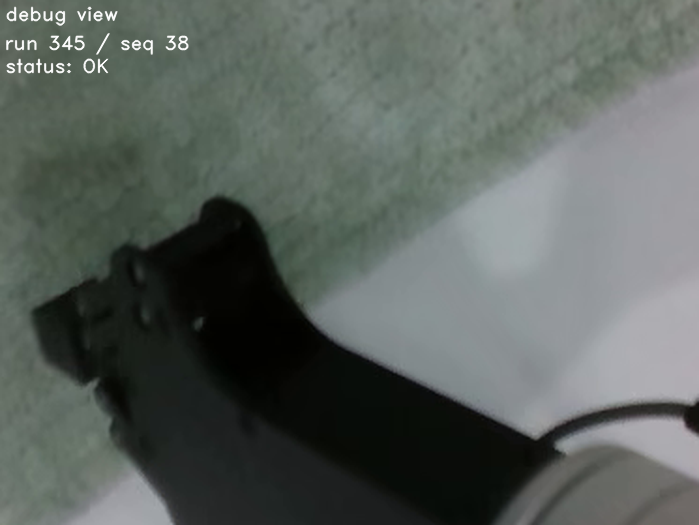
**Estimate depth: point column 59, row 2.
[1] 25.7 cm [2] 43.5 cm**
1

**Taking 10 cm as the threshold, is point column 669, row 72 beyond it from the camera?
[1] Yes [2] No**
1

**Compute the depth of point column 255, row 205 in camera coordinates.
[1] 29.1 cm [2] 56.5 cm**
1

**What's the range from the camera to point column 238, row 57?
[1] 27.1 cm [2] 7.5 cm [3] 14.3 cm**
1

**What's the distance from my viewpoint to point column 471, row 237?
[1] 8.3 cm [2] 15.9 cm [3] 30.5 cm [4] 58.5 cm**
3

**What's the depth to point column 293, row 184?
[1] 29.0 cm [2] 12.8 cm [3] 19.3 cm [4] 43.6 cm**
1

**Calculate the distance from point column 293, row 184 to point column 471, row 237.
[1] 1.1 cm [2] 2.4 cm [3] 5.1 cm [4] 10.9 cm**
3

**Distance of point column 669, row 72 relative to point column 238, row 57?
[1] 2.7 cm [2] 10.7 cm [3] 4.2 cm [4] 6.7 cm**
2

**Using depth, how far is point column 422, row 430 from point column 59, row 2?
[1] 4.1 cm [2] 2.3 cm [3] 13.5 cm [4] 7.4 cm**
3

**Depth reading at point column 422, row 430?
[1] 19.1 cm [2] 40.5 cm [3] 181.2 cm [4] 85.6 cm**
1

